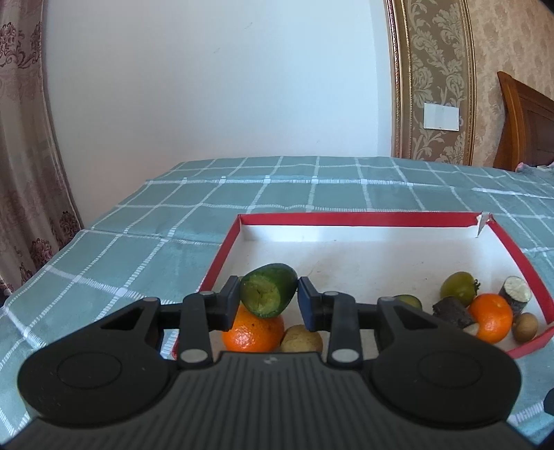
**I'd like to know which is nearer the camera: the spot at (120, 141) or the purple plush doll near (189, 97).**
No purple plush doll in view

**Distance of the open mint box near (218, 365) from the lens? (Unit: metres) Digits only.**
Open mint box not found

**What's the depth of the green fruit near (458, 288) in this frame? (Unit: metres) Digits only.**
0.166

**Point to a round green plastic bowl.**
Not visible

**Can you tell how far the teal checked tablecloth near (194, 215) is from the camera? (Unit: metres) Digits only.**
0.383

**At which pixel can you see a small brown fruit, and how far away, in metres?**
(300, 341), 0.152m

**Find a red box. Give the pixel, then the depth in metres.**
(360, 219), 0.277m

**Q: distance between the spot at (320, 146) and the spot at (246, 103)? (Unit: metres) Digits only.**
0.281

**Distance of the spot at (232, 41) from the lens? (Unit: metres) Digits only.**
0.656

